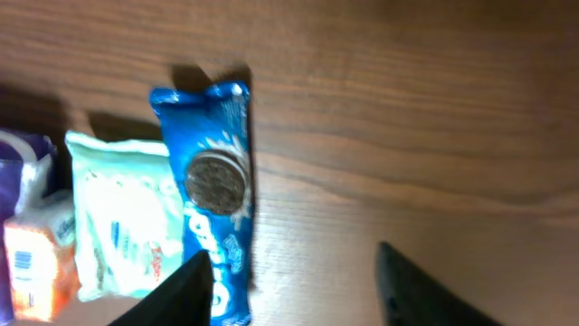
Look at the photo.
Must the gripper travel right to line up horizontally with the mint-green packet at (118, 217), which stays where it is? no
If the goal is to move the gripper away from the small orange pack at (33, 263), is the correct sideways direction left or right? right
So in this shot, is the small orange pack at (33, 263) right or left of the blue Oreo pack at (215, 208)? left
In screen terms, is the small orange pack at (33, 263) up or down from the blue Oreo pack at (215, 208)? down
